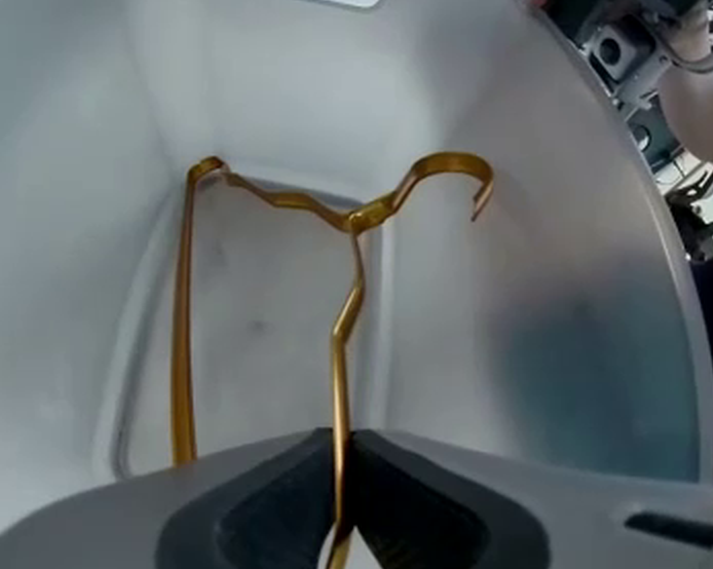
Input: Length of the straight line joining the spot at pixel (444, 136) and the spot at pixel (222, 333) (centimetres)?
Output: Around 25.1 cm.
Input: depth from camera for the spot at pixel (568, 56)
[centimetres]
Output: 12.0 cm, roughly.
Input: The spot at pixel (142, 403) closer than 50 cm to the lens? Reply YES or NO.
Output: YES
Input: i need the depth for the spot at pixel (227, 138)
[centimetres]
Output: I'd say 27.0 cm.
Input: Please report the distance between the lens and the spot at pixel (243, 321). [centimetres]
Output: Close to 27.0 cm.
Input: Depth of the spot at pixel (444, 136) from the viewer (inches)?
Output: Roughly 8.9 in from the viewpoint.
